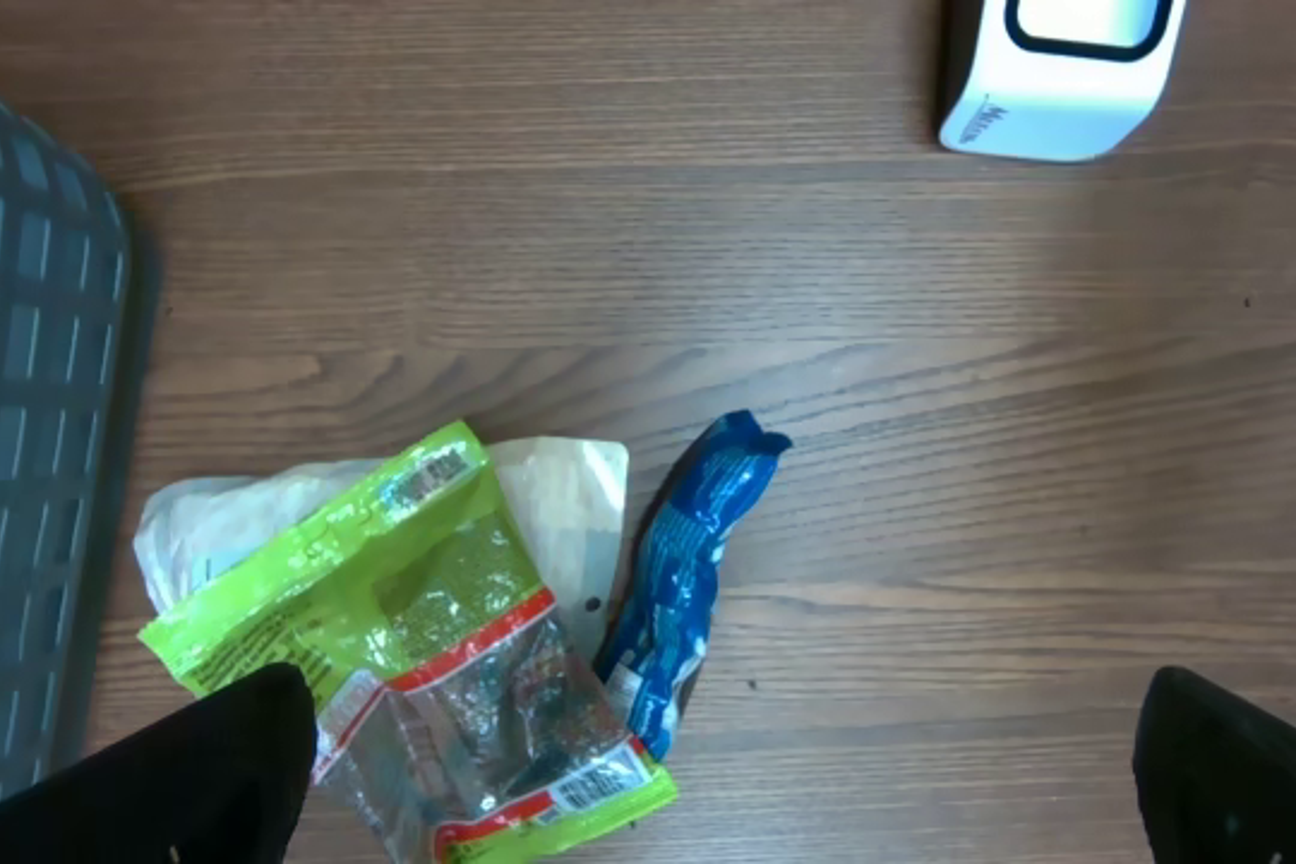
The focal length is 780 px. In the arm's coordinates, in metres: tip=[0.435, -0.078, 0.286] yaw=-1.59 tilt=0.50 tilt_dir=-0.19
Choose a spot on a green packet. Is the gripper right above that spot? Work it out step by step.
Green packet: pixel (483, 759)
Going straight down, the gripper lands at: (658, 527)
Offset right in the image ≈ -0.071 m
Offset up in the image ≈ -0.093 m
Image right, in the arm's axes = (cos(yaw), sin(yaw)) = (cos(-1.59), sin(-1.59)) = (-0.019, -1.000)
Image up, in the arm's axes = (-sin(yaw), cos(yaw)) = (1.000, -0.019)
Move = offset right * image right + offset up * image up = -0.071 * (-0.019, -1.000) + (-0.093) * (1.000, -0.019) = (-0.092, 0.073) m
New position = tip + move = (0.435, -0.078) + (-0.092, 0.073) = (0.343, -0.005) m
Length of the move = sqrt((-0.092)^2 + 0.073^2) = 0.117 m
Lined up (within 0.02 m)? 0.117 >= 0.02, so no
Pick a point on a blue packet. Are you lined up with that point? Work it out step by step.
Blue packet: pixel (723, 471)
Going straight down, the gripper lands at: (658, 527)
Offset right in the image ≈ 0.029 m
Offset up in the image ≈ 0.026 m
Image right, in the arm's axes = (cos(yaw), sin(yaw)) = (cos(-1.59), sin(-1.59)) = (-0.019, -1.000)
Image up, in the arm's axes = (-sin(yaw), cos(yaw)) = (1.000, -0.019)
Move = offset right * image right + offset up * image up = 0.029 * (-0.019, -1.000) + 0.026 * (1.000, -0.019) = (0.025, -0.029) m
New position = tip + move = (0.435, -0.078) + (0.025, -0.029) = (0.460, -0.107) m
Length of the move = sqrt(0.025^2 + (-0.029)^2) = 0.038 m
Lined up (within 0.02 m)? 0.038 >= 0.02, so no
